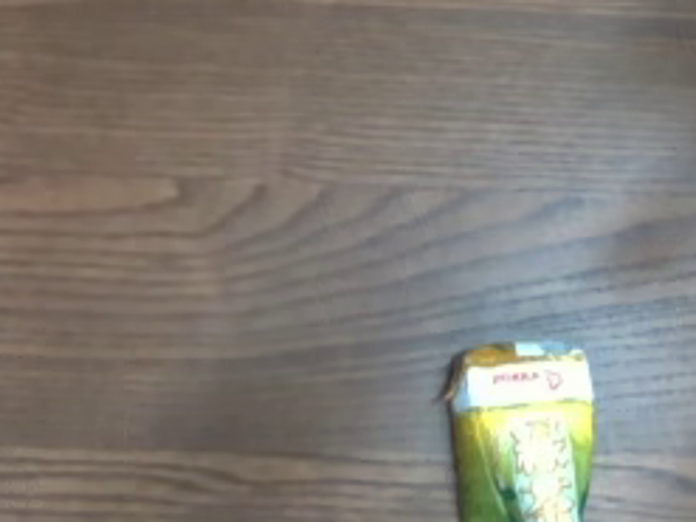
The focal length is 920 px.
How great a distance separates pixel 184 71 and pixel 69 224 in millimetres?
87

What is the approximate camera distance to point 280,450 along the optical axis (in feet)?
1.347

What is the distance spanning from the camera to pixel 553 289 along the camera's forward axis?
412mm

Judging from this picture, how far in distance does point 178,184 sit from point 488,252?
14.5cm

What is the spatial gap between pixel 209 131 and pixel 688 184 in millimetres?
225

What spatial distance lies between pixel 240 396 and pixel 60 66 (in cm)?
17.5

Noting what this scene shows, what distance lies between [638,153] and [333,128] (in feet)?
0.470

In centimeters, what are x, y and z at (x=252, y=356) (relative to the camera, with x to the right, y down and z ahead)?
(-4.1, 4.3, 41.9)

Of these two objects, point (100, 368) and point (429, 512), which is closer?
point (429, 512)

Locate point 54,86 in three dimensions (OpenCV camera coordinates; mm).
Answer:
(-132, -80, 451)

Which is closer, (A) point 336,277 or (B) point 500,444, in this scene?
(B) point 500,444

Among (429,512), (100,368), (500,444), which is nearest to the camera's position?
(500,444)

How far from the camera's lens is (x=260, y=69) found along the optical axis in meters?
0.444

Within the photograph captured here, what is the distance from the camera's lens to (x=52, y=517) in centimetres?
41.5

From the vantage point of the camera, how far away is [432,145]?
0.430 metres

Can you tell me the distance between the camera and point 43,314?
43.1 cm

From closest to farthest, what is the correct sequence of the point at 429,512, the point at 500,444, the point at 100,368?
1. the point at 500,444
2. the point at 429,512
3. the point at 100,368

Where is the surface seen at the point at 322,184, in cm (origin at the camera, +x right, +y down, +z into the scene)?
(-1.0, -3.5, 43.1)

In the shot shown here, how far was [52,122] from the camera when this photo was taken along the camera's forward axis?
17.62 inches

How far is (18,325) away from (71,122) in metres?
0.095

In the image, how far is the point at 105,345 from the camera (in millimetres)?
426

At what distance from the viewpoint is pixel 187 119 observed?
44.2cm

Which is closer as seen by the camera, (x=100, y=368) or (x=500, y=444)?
(x=500, y=444)
